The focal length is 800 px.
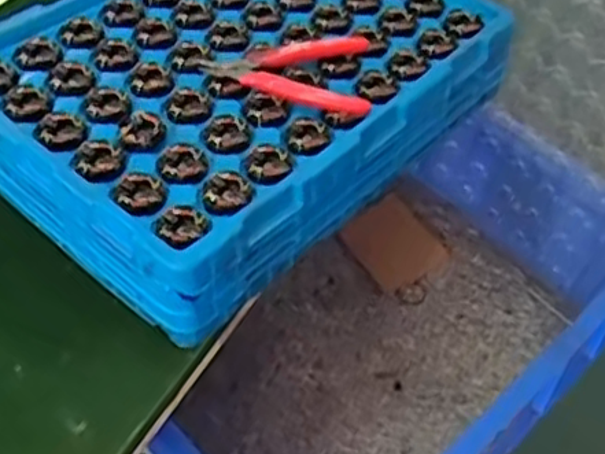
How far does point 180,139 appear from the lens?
0.55 m

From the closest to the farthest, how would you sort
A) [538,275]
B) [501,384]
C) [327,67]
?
[327,67]
[501,384]
[538,275]

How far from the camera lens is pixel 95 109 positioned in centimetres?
55.8

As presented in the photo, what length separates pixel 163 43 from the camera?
61.1 centimetres

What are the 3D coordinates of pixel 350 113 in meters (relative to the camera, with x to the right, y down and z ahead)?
(0.034, -0.081, 0.563)

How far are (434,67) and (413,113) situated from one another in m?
0.06

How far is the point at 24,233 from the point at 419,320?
40.0cm

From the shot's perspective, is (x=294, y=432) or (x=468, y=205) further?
(x=468, y=205)

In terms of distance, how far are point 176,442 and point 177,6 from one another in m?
0.33

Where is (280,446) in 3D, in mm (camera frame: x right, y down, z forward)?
(-18, 194, 723)

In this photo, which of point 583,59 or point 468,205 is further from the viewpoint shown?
point 468,205

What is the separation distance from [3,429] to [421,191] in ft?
1.79

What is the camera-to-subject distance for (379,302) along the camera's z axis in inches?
32.22

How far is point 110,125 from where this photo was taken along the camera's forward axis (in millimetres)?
548

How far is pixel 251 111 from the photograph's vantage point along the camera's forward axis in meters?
0.57

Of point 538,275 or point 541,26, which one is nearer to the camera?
point 541,26

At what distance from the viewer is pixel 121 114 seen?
0.56 metres

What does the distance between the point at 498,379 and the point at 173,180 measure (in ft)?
1.31

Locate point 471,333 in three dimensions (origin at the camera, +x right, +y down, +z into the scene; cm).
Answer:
(16.9, 10.7, 79.3)

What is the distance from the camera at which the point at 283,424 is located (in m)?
0.74

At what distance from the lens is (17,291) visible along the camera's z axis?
54.2cm

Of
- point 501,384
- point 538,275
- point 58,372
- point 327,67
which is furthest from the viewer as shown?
point 538,275

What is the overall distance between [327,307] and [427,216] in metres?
0.17
